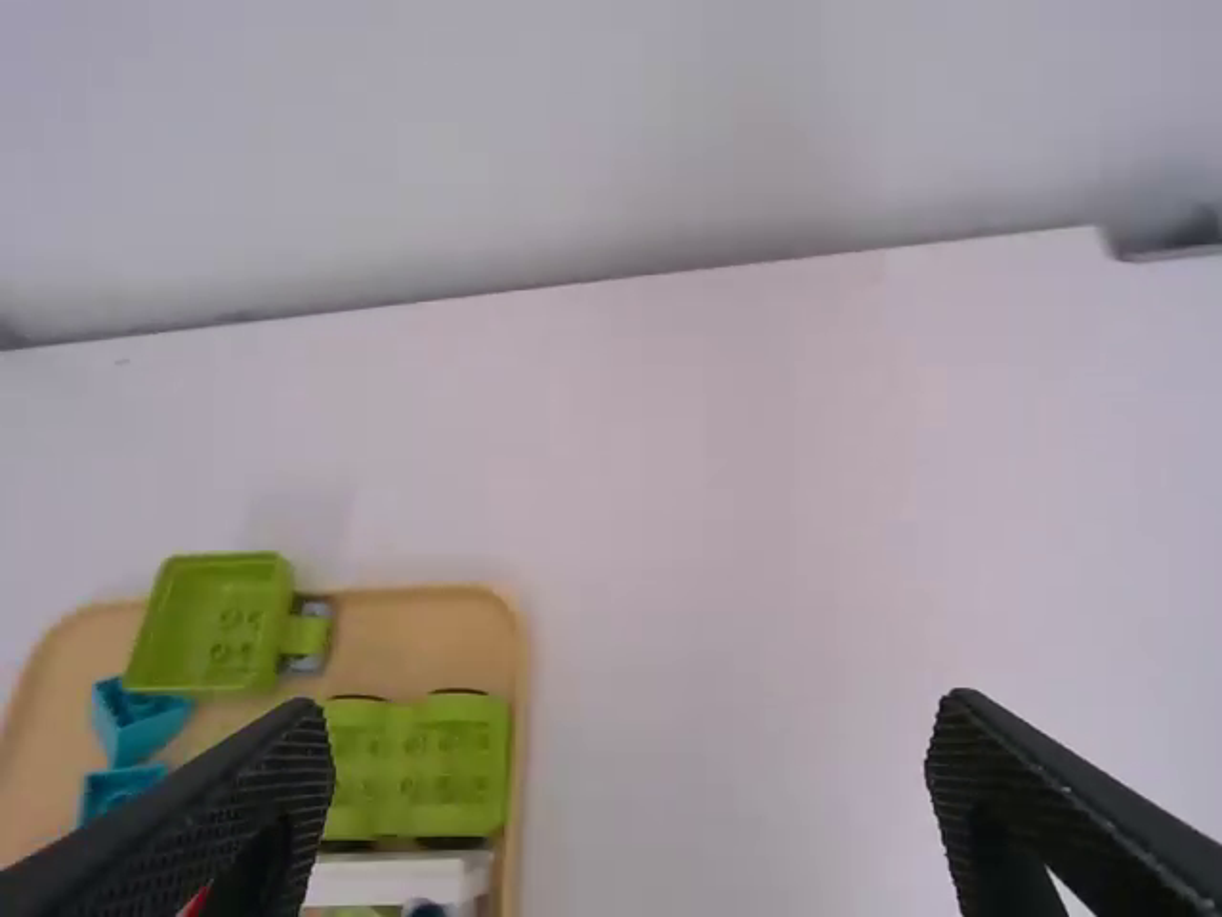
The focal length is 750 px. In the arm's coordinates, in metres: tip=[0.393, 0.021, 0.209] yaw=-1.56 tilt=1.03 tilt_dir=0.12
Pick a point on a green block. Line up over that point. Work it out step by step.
Green block: pixel (422, 770)
Where the gripper would land: (738, 871)
Offset right in the picture ≈ -0.128 m
Offset up in the picture ≈ 0.037 m
Picture right, in the arm's axes = (cos(yaw), sin(yaw)) = (cos(-1.56), sin(-1.56)) = (0.011, -1.000)
Picture up, in the arm's axes = (-sin(yaw), cos(yaw)) = (1.000, 0.011)
Move = offset right * picture right + offset up * picture up = -0.128 * (0.011, -1.000) + 0.037 * (1.000, 0.011) = (0.036, 0.128) m
New position = tip + move = (0.393, 0.021) + (0.036, 0.128) = (0.429, 0.149) m
Distance to move = sqrt(0.036^2 + 0.128^2) = 0.133 m
Lined up already (within 0.02 m)? 0.133 >= 0.02, so no
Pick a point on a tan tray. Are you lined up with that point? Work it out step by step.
Tan tray: pixel (501, 660)
Where the gripper would land: (738, 871)
Offset right in the picture ≈ -0.103 m
Offset up in the picture ≈ 0.089 m
Picture right, in the arm's axes = (cos(yaw), sin(yaw)) = (cos(-1.56), sin(-1.56)) = (0.011, -1.000)
Picture up, in the arm's axes = (-sin(yaw), cos(yaw)) = (1.000, 0.011)
Move = offset right * picture right + offset up * picture up = -0.103 * (0.011, -1.000) + 0.089 * (1.000, 0.011) = (0.088, 0.104) m
New position = tip + move = (0.393, 0.021) + (0.088, 0.104) = (0.481, 0.125) m
Distance to move = sqrt(0.088^2 + 0.104^2) = 0.136 m
Lined up (within 0.02 m)? 0.136 >= 0.02, so no
